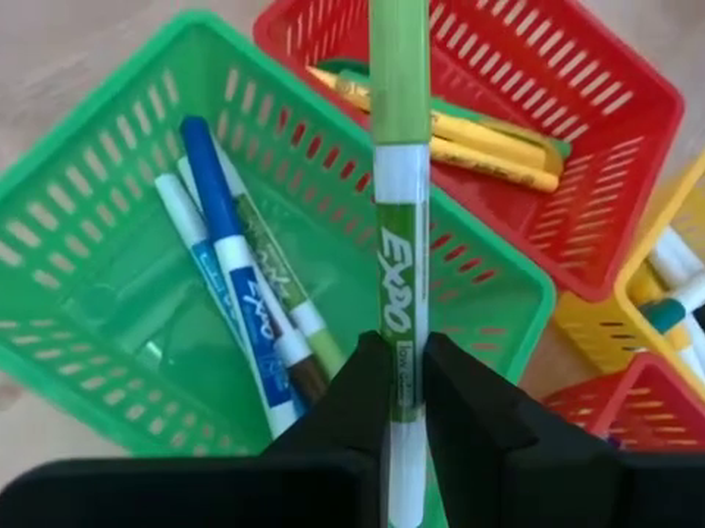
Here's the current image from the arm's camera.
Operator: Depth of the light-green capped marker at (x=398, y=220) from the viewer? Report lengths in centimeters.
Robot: About 8.8 centimeters
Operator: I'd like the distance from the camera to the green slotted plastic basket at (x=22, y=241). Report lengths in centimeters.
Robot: About 12.9 centimeters
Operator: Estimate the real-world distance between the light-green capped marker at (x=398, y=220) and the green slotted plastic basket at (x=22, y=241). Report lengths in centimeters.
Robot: About 10.7 centimeters
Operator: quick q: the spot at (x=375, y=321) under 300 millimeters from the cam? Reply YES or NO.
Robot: YES
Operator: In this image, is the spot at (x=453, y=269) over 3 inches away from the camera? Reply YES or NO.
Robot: YES
